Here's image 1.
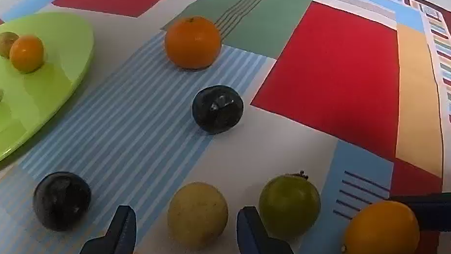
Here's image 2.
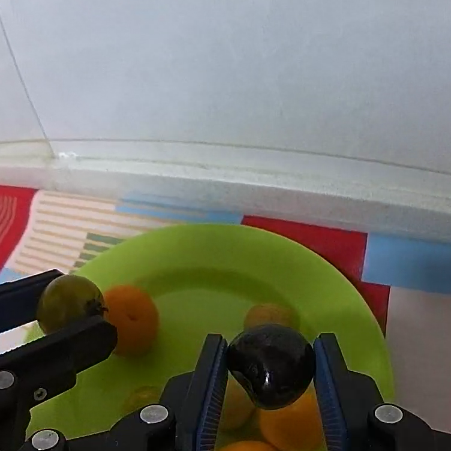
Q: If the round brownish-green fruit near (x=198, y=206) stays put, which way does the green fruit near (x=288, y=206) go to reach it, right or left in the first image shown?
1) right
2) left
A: 2
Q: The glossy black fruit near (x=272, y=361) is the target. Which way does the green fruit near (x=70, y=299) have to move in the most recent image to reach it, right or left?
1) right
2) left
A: 1
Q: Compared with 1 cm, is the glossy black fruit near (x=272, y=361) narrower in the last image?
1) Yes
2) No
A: 2
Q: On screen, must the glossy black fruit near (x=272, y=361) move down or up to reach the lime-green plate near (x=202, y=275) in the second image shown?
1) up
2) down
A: 1
